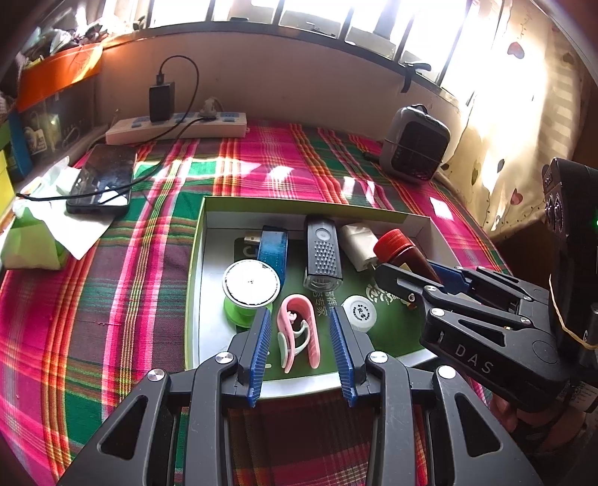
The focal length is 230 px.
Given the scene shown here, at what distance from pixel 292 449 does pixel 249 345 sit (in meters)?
0.081

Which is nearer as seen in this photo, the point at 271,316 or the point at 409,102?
the point at 271,316

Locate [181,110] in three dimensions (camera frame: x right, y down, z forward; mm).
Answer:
(-247, -304, 373)

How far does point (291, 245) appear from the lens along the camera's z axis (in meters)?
0.203

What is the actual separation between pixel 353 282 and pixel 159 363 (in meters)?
0.162

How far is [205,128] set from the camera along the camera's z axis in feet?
1.009

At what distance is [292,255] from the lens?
0.644ft

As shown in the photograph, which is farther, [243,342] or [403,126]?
[403,126]

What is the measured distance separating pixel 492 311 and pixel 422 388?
6.2cm

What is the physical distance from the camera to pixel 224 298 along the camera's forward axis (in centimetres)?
15.5

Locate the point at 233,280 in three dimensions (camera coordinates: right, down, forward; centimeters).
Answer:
(-3.8, 1.5, 13.0)

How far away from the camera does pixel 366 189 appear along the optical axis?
30.9 cm

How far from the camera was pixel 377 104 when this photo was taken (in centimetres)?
43.4

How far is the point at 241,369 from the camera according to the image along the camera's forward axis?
0.245 ft

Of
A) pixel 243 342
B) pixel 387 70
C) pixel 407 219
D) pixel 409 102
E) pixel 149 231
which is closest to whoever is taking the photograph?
pixel 243 342

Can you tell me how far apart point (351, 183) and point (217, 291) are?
23.5 centimetres

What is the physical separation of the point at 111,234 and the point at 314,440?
0.234 meters

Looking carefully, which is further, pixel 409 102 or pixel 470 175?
pixel 470 175

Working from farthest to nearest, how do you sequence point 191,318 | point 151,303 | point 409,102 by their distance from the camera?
point 409,102 > point 151,303 > point 191,318

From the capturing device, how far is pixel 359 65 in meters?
0.360

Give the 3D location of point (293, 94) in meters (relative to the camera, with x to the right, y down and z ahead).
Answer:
(-0.011, -0.338, 0.402)

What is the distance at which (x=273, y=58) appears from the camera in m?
0.336

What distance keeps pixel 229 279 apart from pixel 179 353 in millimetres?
61
